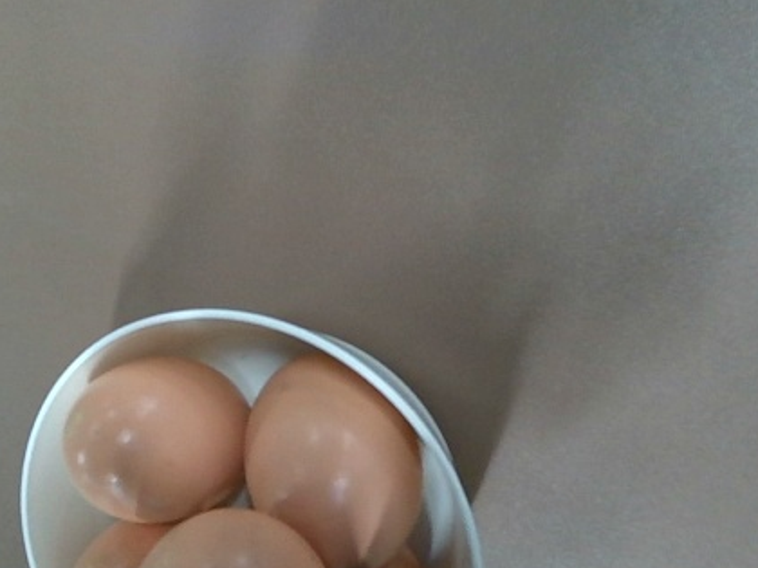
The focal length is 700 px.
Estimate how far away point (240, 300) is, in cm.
19.1
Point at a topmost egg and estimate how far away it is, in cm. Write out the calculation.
Location: (332, 451)
Endpoints: (257, 399), (411, 530)
Size in the image = sqrt((411 - 257)^2 + (530 - 399)^2) = 202 px
Physical size ≈ 4.4 cm
Distance = focal length * physical size / size in the image = 700 * 4.4 / 202 = 15.2 cm
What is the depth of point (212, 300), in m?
0.19
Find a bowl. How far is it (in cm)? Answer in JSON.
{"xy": [244, 347], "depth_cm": 16.8}
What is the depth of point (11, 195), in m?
0.21
